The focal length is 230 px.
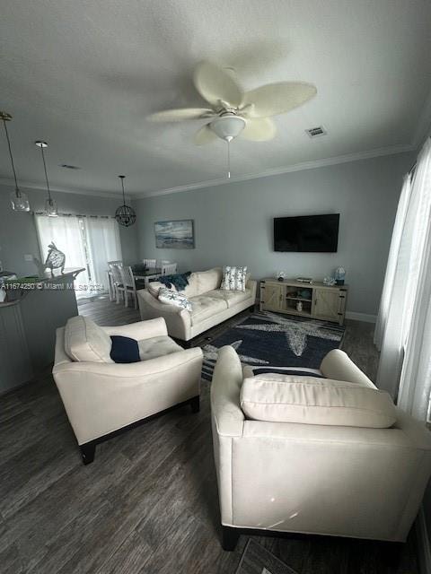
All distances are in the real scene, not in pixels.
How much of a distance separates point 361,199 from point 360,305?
5.52ft

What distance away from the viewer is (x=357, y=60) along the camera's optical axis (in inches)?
60.7

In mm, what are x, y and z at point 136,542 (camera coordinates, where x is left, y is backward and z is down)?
(392, -1127, 1260)

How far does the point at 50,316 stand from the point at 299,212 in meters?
4.11

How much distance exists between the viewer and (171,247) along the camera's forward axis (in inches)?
241

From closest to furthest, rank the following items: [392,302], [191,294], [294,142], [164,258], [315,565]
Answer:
[315,565], [392,302], [294,142], [191,294], [164,258]

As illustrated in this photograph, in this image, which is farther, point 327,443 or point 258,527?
point 258,527

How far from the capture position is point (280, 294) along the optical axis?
4.14m

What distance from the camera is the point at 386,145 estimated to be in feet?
10.3

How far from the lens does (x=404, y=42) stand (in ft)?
4.58

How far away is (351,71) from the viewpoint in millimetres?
1645

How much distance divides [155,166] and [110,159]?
0.71m

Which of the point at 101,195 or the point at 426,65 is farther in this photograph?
the point at 101,195

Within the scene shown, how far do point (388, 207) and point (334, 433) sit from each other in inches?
145

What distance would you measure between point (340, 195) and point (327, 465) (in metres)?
3.89

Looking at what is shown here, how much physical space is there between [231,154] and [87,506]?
390 centimetres

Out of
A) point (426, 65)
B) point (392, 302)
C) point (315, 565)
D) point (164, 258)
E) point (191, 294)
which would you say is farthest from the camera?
point (164, 258)

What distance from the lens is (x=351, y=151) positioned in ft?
10.9

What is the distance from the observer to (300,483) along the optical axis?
3.07 ft

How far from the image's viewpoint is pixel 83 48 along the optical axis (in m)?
1.42

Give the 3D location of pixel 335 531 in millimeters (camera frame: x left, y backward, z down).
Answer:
(-528, -1006, 1077)

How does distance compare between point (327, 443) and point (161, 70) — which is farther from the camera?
point (161, 70)

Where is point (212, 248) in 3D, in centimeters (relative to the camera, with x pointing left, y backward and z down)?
(7, -532, -89)
